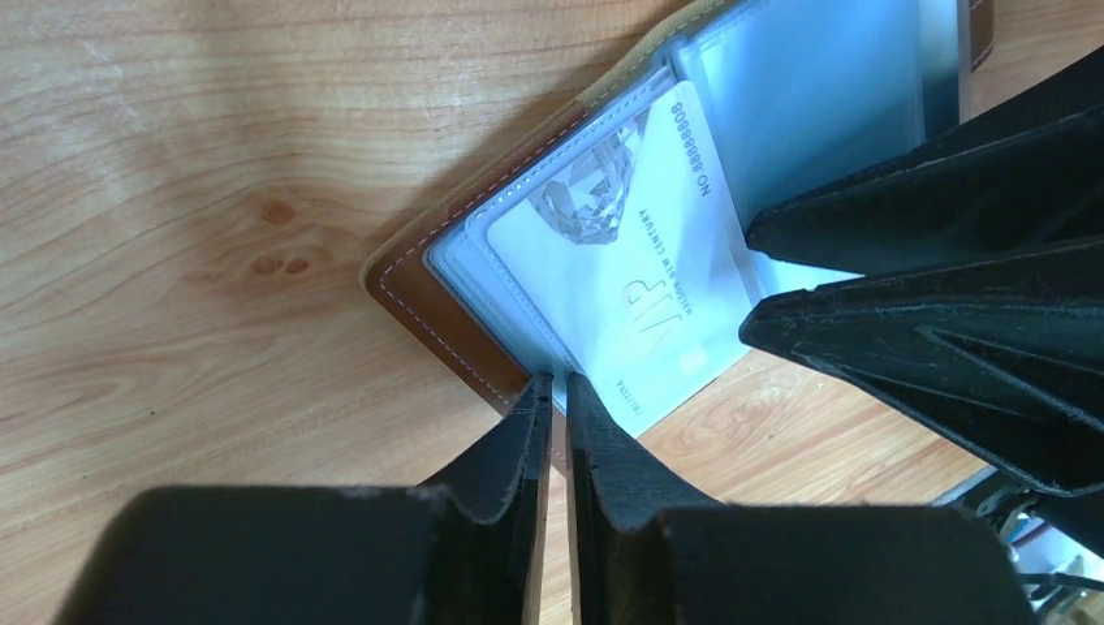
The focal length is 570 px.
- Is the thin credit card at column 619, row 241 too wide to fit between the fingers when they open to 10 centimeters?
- no
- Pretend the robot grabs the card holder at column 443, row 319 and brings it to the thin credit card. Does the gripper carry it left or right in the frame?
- right
